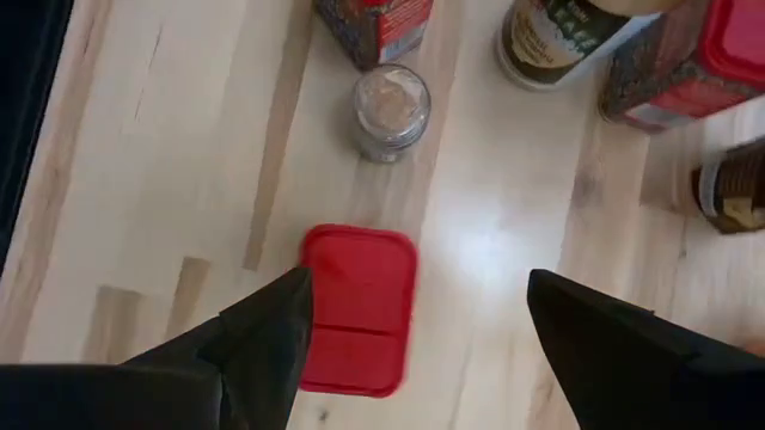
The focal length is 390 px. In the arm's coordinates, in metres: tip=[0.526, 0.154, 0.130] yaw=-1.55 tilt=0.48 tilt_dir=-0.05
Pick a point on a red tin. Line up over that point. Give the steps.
Red tin: at (356, 307)
Spot straight below the gripper: (408, 276)
Gap right in the picture ≈ -0.020 m
Gap up in the picture ≈ -0.012 m
Picture right, in the arm's axes = (cos(yaw), sin(yaw)) = (cos(-1.55), sin(-1.55)) = (0.021, -1.000)
Picture up, in the arm's axes = (-sin(yaw), cos(yaw)) = (1.000, 0.021)
Move = gap right · picture right + gap up · picture up = -0.020 · (0.021, -1.000) + (-0.012) · (1.000, 0.021) = (-0.012, 0.020) m
New position = tip + move = (0.526, 0.154) + (-0.012, 0.020) = (0.514, 0.174) m
Distance to move = √((-0.012)² + 0.020²) = 0.023 m
Already lined up (within 0.02 m)? 0.023 ≥ 0.02, so no
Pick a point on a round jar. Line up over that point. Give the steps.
Round jar: at (562, 35)
Spot straight below the gripper: (408, 276)
Gap right in the picture ≈ 0.076 m
Gap up in the picture ≈ 0.116 m
Picture right, in the arm's axes = (cos(yaw), sin(yaw)) = (cos(-1.55), sin(-1.55)) = (0.021, -1.000)
Picture up, in the arm's axes = (-sin(yaw), cos(yaw)) = (1.000, 0.021)
Move = gap right · picture right + gap up · picture up = 0.076 · (0.021, -1.000) + 0.116 · (1.000, 0.021) = (0.118, -0.074) m
New position = tip + move = (0.526, 0.154) + (0.118, -0.074) = (0.644, 0.080) m
Distance to move = √(0.118² + (-0.074)²) = 0.139 m
Already lined up (within 0.02 m)? 0.139 ≥ 0.02, so no
